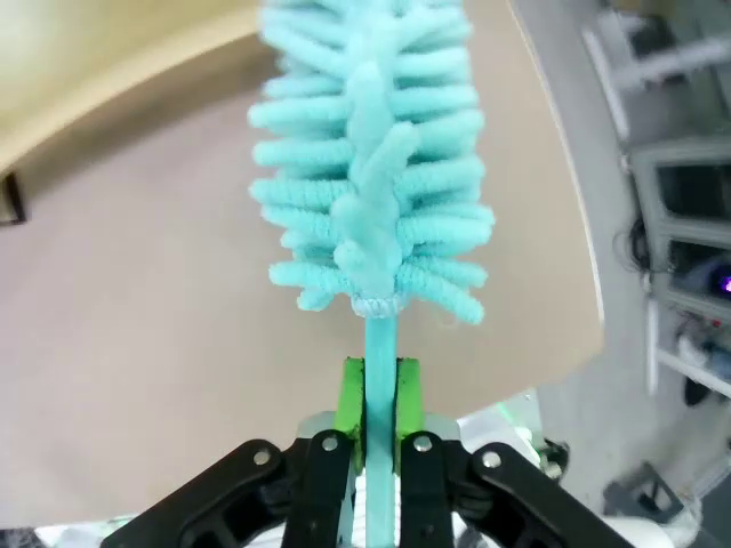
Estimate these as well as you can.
**Can you estimate how far the spot at pixel [260, 341] is from the turquoise duster @ [371, 184], in centimeters?**
about 34.1 centimetres

**Can you estimate how far the spot at pixel [659, 117] is from the spot at pixel [572, 143], in centimeters?**
about 50.3 centimetres

**Can you estimate how far the spot at pixel [177, 504] is from the spot at pixel [356, 367], in centimeters?**
about 7.2 centimetres

**Can you estimate how far the spot at pixel [523, 281] is from the spot at pixel [610, 184], in centimeters?**
about 123.2 centimetres

**I want to know how far the turquoise duster @ [371, 184] is from the camera. In centimeters, please.**
about 9.8 centimetres

